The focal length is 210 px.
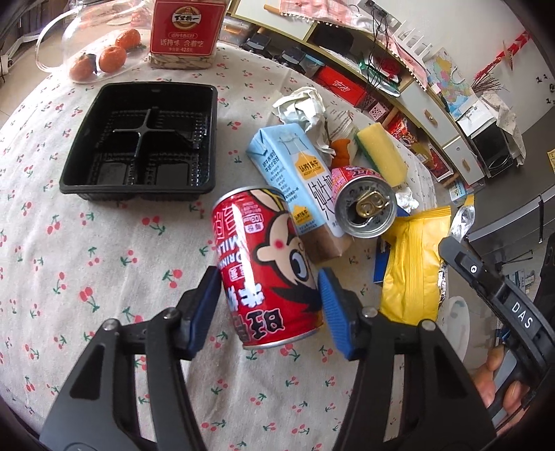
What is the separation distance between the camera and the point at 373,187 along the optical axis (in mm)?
133

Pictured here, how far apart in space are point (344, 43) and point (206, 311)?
1.182 metres

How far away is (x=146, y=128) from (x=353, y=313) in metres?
0.173

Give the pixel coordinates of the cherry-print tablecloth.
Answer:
[69, 250]

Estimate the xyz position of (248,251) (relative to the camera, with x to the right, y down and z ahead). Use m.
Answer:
(-0.010, 0.016, 0.102)

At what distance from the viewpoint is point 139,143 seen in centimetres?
12.6

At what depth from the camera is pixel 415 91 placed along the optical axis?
29.19 inches

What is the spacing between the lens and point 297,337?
89 mm

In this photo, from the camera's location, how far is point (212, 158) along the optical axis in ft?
0.447

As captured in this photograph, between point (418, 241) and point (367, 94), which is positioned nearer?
point (418, 241)

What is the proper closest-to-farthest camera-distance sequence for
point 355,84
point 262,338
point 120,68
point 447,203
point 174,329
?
point 174,329 < point 262,338 < point 120,68 < point 355,84 < point 447,203

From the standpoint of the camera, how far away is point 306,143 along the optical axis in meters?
0.171

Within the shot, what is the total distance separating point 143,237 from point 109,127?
0.116m

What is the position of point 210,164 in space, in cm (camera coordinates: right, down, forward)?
(-3.8, -3.5, 13.3)

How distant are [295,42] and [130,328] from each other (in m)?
1.159

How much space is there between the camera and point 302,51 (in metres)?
0.784

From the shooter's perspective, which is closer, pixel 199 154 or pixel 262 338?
pixel 262 338

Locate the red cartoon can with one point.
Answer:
[264,267]

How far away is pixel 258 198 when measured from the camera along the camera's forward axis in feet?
0.369
